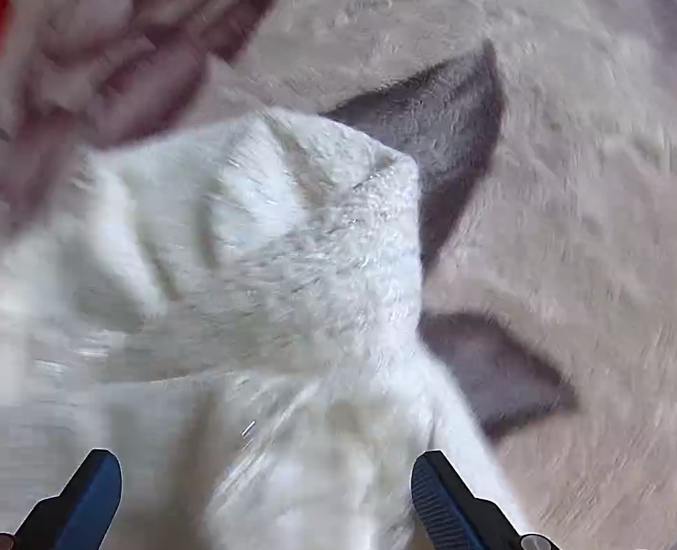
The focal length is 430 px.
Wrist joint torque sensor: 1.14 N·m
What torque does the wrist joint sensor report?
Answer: 1.14 N·m
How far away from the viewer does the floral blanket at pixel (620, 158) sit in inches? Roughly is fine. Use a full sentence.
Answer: Along the camera's viewing axis, the floral blanket at pixel (620, 158) is 7 inches out.
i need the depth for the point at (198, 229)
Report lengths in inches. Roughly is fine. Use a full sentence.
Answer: The point at (198, 229) has a depth from the camera of 10 inches.
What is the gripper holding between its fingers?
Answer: Nothing clearly gripped; the fingers are apart.
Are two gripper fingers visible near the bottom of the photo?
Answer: Yes, two are visible.
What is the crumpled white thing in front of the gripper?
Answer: It is a piece of soft, white fabric, possibly a garment.
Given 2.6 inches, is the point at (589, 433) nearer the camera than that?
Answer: no
